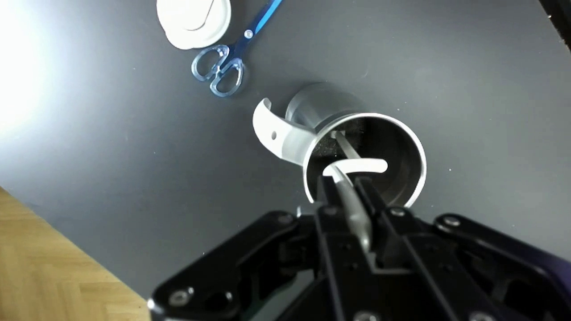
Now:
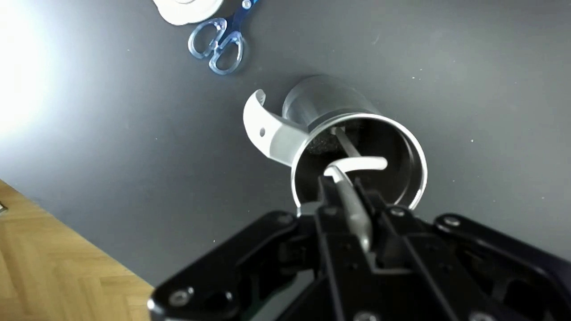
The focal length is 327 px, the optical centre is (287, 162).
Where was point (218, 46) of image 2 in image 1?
[220, 70]
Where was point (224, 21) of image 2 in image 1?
[226, 48]
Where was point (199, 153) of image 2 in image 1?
[194, 168]
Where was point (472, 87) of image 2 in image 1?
[451, 120]
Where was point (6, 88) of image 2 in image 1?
[12, 97]
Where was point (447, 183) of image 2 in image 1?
[426, 207]
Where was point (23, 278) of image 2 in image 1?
[0, 281]
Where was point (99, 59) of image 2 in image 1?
[105, 75]
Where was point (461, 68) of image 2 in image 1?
[442, 103]
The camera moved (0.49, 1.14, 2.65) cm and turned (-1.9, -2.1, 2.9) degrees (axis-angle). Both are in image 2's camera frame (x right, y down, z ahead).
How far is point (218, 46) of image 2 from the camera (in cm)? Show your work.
Match in image 1: (220, 70)
Lens distortion: small
Corrected for the turn = (220, 70) rotated by (1.9, 2.1, -2.9) degrees = (227, 62)
Parallax in y = 62 - 46 = 16 px
Pixels from centre = 62 - 162 = -100 px
Depth = (focal length * move down - pixels from centre * move ahead) / parallax = (327 * 1.14 - (-100) * 2.65) / 16 = (372.78 - (-265)) / 16 = 637.78 / 16 = 39.9 cm
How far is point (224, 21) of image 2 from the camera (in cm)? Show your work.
Match in image 1: (226, 48)
Lens distortion: small
Corrected for the turn = (226, 48) rotated by (1.9, 2.1, -2.9) degrees = (232, 39)
Parallax in y = 39 - 21 = 18 px
Pixels from centre = 39 - 162 = -123 px
Depth = (focal length * move down - pixels from centre * move ahead) / parallax = (327 * 1.14 - (-123) * 2.65) / 18 = (372.78 - (-325.95)) / 18 = 698.73 / 18 = 38.8 cm
